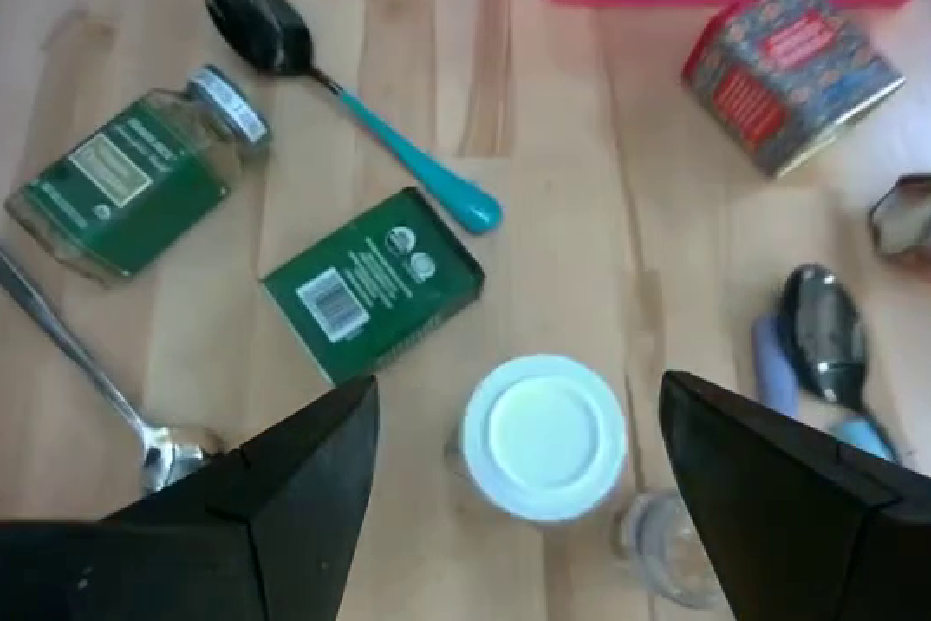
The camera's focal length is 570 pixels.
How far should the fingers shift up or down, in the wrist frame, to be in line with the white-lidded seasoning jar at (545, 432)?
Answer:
down: 2.9 centimetres
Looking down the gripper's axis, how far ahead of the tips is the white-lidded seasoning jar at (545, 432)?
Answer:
around 3.6 centimetres
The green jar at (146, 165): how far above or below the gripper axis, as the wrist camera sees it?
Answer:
up: 2.9 centimetres
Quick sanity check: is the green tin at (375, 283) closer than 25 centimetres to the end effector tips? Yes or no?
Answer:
yes
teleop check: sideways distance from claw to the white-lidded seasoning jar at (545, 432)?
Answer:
right: 0.7 centimetres
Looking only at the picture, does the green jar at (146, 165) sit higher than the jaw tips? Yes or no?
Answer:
yes
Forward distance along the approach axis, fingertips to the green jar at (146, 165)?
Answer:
around 15.0 centimetres
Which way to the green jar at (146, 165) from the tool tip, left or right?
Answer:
left
